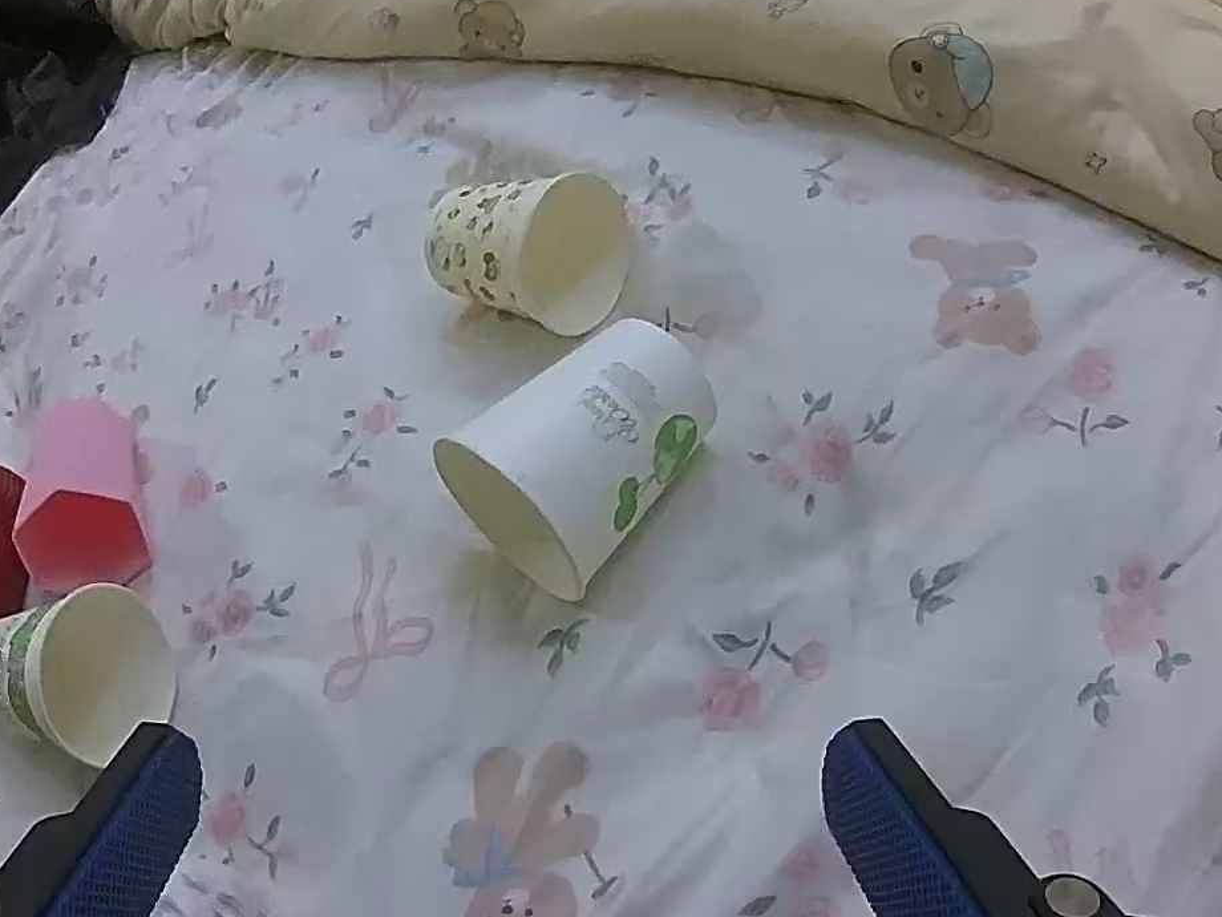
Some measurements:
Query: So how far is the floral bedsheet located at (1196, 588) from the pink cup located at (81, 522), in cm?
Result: roughly 43.0cm
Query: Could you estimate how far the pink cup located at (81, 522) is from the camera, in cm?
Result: roughly 33.3cm
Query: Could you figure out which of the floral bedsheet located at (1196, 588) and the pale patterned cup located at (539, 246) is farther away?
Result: the pale patterned cup
